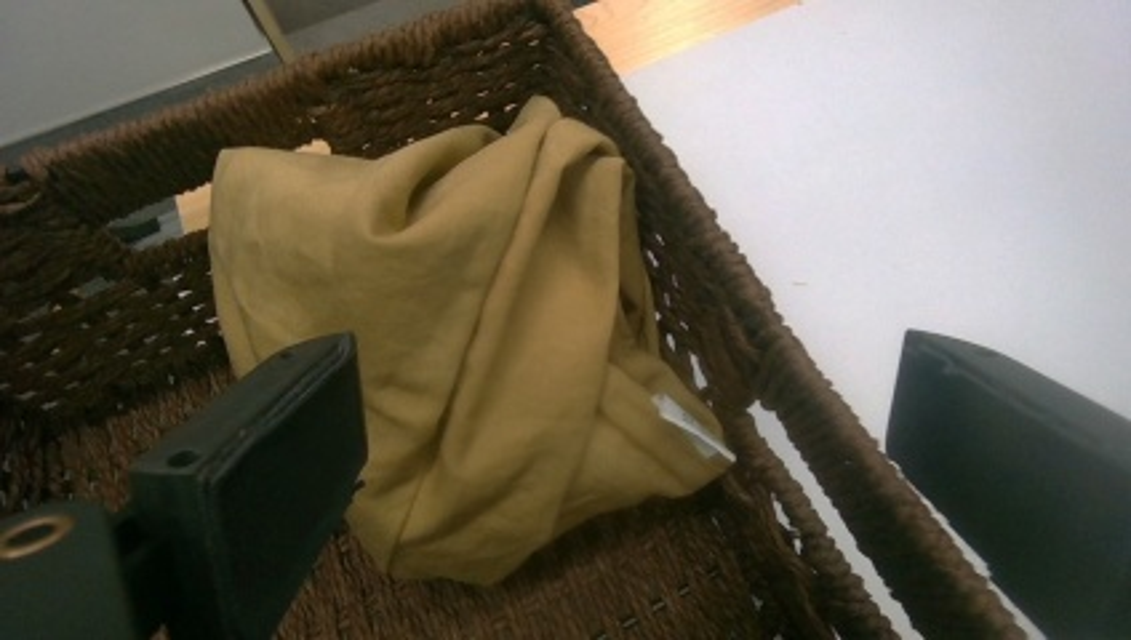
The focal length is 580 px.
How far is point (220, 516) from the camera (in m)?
0.058
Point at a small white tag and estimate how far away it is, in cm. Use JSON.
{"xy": [673, 414], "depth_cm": 16.5}
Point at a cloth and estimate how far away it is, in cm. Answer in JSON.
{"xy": [454, 246], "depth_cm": 14.7}
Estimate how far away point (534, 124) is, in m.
0.168
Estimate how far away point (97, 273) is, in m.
0.205
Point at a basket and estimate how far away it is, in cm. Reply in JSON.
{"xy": [689, 566], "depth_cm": 21.7}
